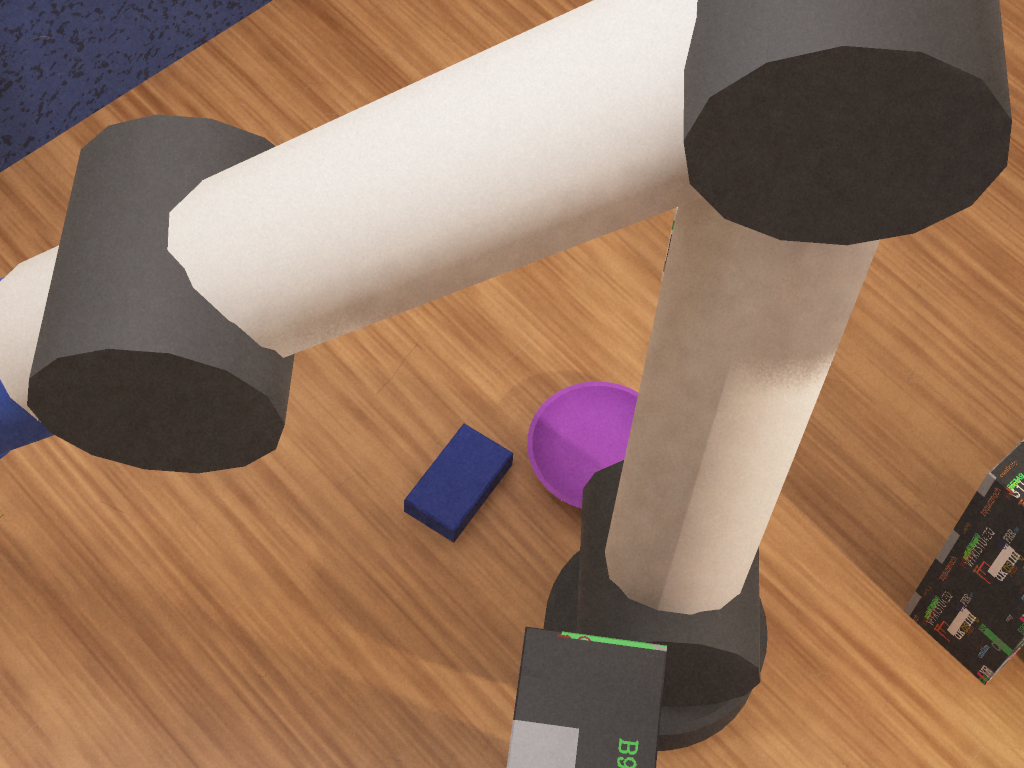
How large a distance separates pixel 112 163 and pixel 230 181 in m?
0.056

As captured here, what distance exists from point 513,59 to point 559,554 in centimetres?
49.2

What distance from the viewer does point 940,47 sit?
1.506 feet

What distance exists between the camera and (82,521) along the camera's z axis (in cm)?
98.9

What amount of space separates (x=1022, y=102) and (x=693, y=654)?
1.723ft

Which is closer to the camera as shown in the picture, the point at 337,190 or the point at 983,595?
the point at 337,190

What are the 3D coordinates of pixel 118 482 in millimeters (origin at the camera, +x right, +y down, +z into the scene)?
(-226, 57, 1002)

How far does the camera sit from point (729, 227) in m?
0.566

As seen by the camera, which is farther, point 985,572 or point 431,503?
point 431,503

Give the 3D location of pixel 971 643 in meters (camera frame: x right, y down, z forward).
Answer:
(0.249, 0.140, 0.944)

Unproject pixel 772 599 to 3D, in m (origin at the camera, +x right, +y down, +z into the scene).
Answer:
(0.147, 0.121, 0.982)

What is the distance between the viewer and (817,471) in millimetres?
1023

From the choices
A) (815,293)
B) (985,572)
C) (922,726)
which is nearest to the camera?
(815,293)

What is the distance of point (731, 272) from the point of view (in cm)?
58.5

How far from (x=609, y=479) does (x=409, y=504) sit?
151 mm

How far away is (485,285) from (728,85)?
2.010 feet

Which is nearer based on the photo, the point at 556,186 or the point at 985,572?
the point at 556,186

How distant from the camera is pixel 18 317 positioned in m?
0.650

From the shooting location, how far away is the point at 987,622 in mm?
917

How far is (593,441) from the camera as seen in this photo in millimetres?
1023

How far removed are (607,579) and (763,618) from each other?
0.128 metres

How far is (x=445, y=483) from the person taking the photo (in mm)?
991

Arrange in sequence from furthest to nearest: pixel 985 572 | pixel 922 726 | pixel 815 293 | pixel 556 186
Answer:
pixel 922 726, pixel 985 572, pixel 815 293, pixel 556 186
